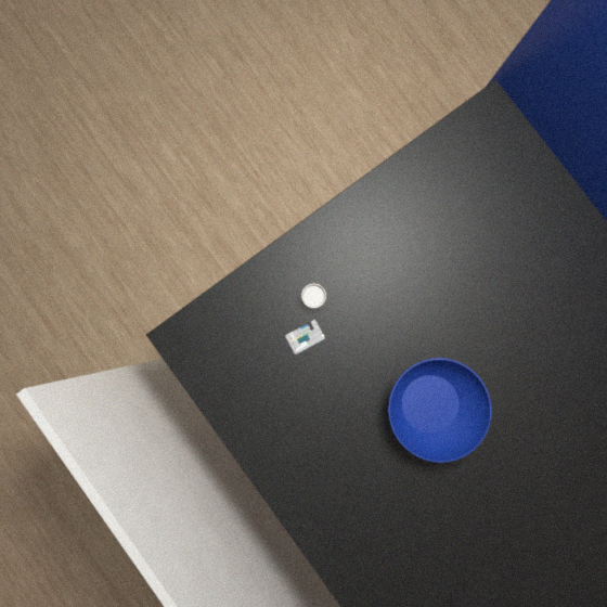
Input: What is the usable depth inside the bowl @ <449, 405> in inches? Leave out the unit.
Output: 3.2
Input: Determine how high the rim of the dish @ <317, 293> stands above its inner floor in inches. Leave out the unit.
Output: 0.6
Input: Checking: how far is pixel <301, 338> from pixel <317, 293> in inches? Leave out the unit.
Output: 4.8
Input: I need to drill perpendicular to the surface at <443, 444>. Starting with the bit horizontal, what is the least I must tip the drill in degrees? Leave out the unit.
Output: 35
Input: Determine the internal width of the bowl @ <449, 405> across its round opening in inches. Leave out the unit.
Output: 9.2
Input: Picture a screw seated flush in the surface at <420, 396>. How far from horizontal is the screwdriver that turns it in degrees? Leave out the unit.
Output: 90
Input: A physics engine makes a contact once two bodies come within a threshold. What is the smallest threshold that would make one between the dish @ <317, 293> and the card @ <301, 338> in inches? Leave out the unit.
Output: 1.3
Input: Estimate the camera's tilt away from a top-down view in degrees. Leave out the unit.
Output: 3
